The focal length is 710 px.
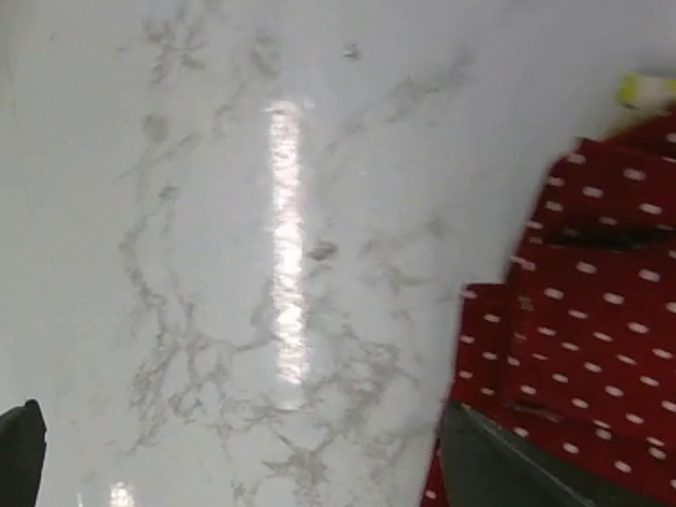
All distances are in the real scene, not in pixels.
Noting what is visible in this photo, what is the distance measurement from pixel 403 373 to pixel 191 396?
11.4 centimetres

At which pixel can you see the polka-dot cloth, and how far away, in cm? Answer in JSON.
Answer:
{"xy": [666, 344], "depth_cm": 23.2}

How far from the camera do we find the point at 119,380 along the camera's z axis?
36.8 centimetres

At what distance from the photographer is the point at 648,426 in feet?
0.831

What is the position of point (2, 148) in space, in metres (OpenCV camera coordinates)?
(-0.174, -0.055, 0.352)

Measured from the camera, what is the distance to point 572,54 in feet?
0.886

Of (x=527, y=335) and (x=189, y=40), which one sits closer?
(x=527, y=335)

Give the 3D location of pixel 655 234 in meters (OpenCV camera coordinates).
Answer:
(0.101, -0.005, 0.240)

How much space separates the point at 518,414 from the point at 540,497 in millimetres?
176

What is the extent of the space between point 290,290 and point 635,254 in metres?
0.149

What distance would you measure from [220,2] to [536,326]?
0.600 ft

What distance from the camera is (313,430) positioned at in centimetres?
34.1

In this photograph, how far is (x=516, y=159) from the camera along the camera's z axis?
0.931ft

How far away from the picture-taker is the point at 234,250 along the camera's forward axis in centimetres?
32.8

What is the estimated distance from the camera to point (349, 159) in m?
0.302

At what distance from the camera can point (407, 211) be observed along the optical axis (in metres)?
0.301

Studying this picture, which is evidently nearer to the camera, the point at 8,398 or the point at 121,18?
the point at 121,18

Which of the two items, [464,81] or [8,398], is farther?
[8,398]
